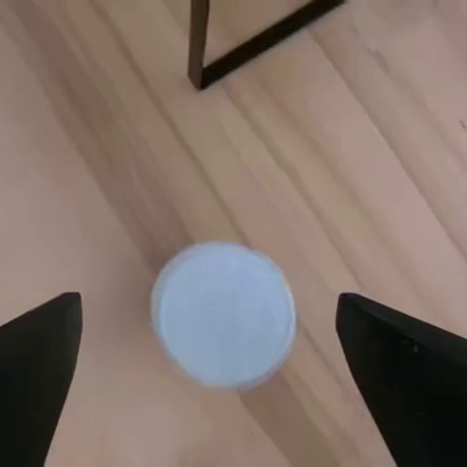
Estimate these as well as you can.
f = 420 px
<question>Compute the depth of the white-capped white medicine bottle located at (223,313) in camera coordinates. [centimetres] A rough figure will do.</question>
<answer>It's roughly 13 cm from the lens.</answer>
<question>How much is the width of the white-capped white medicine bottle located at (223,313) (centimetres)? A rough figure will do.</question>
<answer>Probably around 4 cm.</answer>
